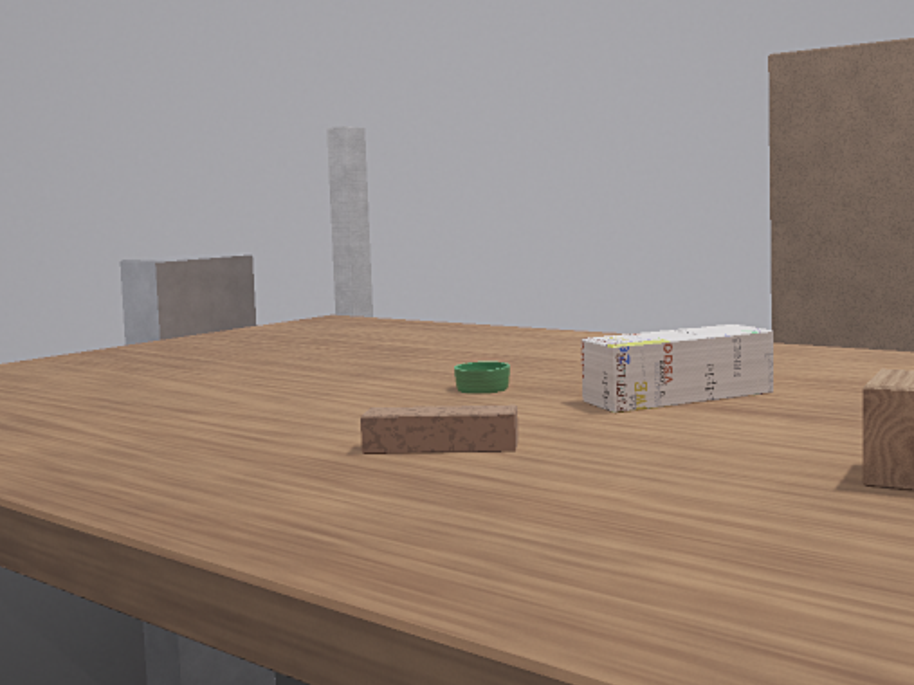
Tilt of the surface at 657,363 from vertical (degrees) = 0
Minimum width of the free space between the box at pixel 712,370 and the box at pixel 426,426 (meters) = 0.077
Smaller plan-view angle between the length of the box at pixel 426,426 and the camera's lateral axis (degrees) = 7
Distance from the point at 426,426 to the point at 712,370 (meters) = 0.182
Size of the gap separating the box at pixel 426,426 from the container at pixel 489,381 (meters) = 0.122
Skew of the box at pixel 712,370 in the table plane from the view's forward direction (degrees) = 70
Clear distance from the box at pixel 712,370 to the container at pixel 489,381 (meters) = 0.060
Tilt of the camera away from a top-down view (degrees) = 82
